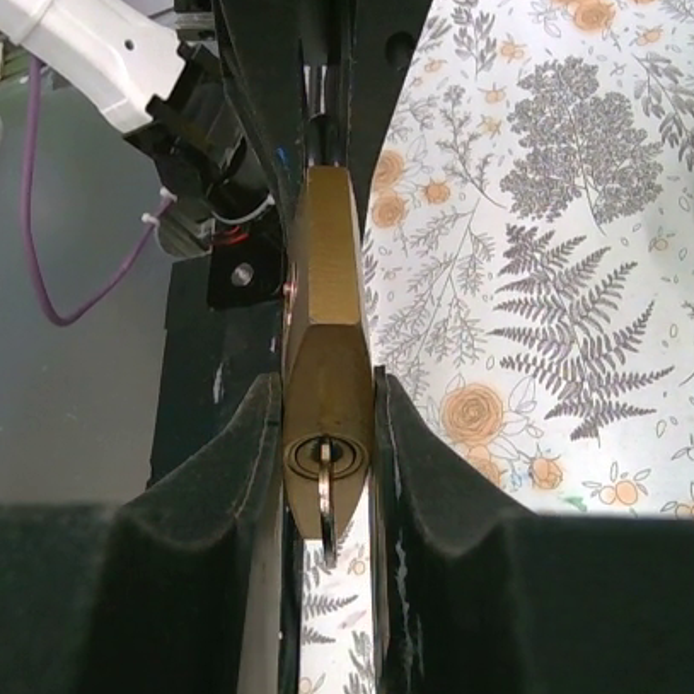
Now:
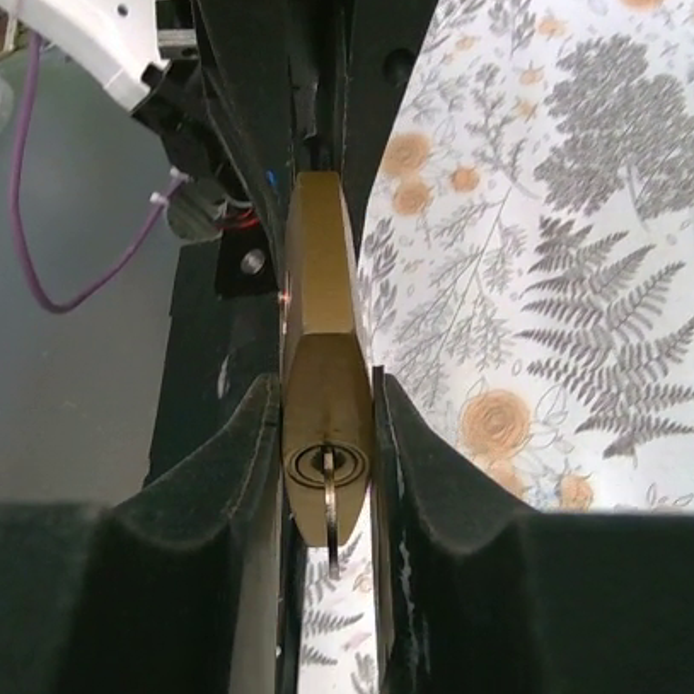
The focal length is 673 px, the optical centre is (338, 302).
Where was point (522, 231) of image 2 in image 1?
[491, 238]
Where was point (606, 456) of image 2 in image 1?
[572, 438]
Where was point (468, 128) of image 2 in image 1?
[438, 145]
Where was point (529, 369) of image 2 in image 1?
[501, 363]
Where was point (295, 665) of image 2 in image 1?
[297, 646]
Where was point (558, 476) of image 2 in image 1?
[530, 459]
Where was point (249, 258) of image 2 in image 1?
[239, 271]
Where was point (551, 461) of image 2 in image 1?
[524, 445]
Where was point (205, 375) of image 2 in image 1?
[201, 383]
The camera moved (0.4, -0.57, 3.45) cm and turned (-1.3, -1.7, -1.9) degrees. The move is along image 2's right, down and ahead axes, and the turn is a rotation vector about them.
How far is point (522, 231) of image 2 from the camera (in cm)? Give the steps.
Same point in image 1: (491, 238)
Lens distortion: small
Corrected for the turn = (491, 238) rotated by (1.3, 1.7, 1.9) degrees = (515, 228)
Parallax in x = 515 - 522 = -7 px, too small to triangulate
Depth by eye ≈ 43.0 cm
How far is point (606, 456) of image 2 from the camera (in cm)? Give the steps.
Same point in image 1: (572, 438)
Lens distortion: small
Corrected for the turn = (572, 438) rotated by (1.3, 1.7, 1.9) degrees = (589, 432)
Parallax in y = 432 - 456 = -24 px
Pixels from centre = 432 - 302 = 130 px
Depth = (focal length · move down - pixels from centre · move ahead) / parallax = (673 · (-0.57) - 130 · 3.45) / (-24) = (-383.61 - 448.5) / (-24) = -832.11 / (-24) = 34.7 cm
